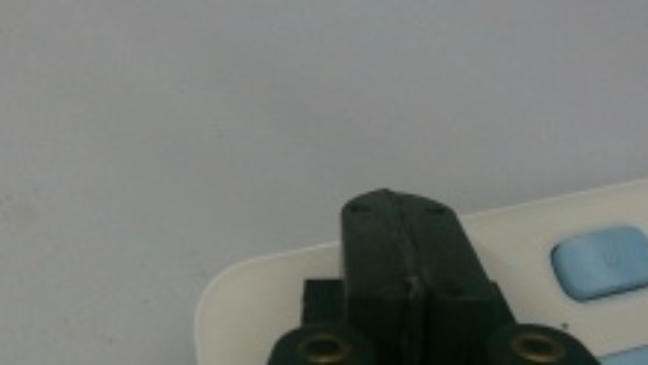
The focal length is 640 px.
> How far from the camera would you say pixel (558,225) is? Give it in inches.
Approximately 4.6 inches
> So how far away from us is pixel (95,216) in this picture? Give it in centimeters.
Approximately 14.8 centimeters
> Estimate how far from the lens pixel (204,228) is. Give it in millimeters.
Approximately 148 millimeters
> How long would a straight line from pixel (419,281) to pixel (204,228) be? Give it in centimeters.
Approximately 8.0 centimeters
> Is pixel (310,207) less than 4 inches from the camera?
No
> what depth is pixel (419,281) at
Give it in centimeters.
Approximately 7.8 centimeters
